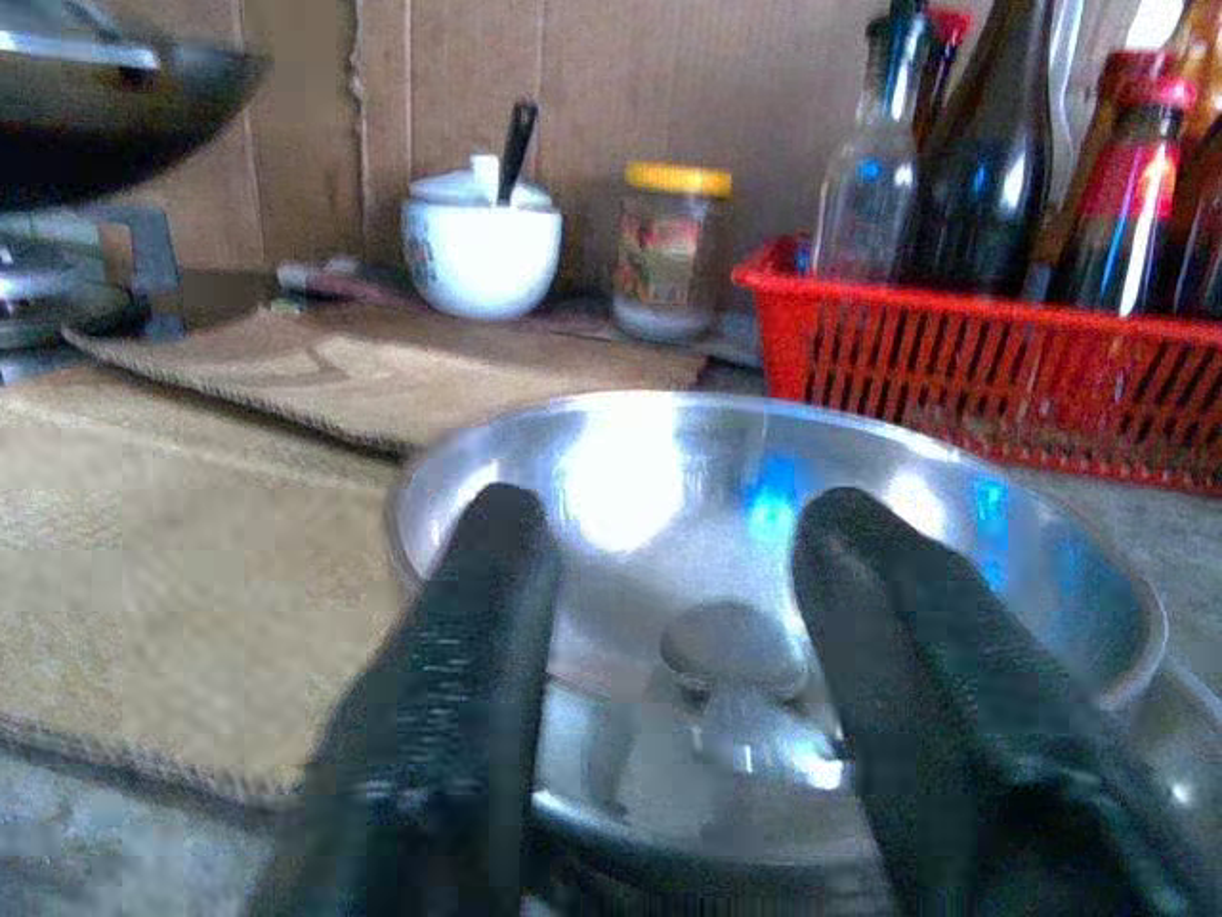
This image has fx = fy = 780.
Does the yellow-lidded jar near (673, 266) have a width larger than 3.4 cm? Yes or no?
yes

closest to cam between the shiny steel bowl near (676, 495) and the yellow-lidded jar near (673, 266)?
the shiny steel bowl

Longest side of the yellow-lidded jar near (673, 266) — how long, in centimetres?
about 11.4 cm

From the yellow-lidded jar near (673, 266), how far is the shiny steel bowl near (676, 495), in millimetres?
about 338 mm

